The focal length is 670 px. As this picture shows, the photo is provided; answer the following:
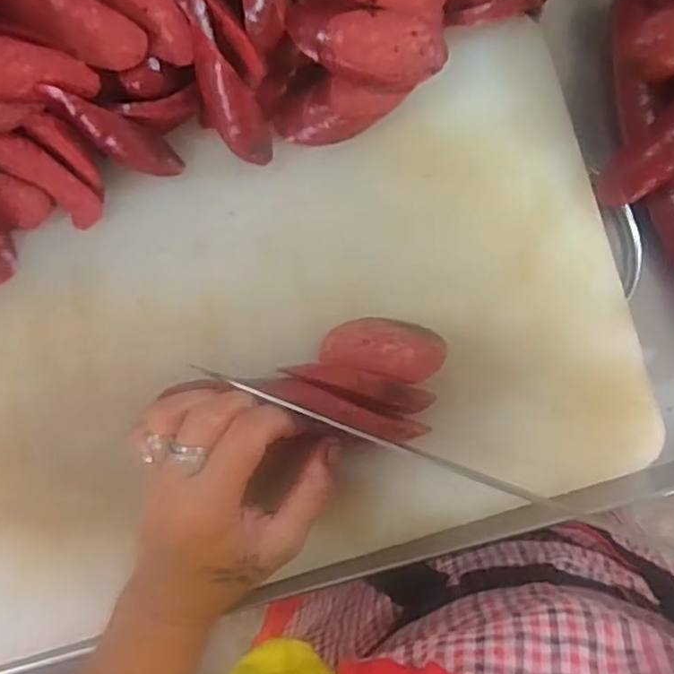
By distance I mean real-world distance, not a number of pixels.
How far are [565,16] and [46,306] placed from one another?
40.2 centimetres

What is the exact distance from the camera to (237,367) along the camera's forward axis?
395 millimetres

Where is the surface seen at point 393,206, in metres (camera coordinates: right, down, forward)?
(0.037, -0.078, 0.397)

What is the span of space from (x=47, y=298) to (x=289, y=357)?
0.14 metres

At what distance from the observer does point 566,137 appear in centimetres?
39.4

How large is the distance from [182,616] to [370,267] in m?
0.21

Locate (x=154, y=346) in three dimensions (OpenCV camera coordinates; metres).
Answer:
(-0.100, 0.004, 0.405)

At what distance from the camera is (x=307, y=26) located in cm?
38.1

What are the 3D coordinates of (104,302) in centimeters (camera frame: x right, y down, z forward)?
(-12.9, -2.1, 41.2)

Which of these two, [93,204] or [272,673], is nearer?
[272,673]

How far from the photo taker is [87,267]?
0.41 m

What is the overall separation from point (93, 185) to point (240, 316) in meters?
0.11

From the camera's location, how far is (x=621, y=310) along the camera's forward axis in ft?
1.25

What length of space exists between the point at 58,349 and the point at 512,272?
0.871 feet

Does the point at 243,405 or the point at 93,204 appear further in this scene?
the point at 93,204

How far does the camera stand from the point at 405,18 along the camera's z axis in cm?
38.1

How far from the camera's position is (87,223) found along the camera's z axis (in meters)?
0.41

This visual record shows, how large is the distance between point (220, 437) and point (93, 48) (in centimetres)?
21.1

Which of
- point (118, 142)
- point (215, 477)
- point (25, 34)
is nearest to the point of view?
point (215, 477)

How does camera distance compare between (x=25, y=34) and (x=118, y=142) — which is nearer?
(x=25, y=34)

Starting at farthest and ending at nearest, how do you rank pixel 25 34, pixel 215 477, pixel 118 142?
pixel 118 142 → pixel 25 34 → pixel 215 477

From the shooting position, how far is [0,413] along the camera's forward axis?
0.41 m

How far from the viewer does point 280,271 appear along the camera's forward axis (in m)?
0.40
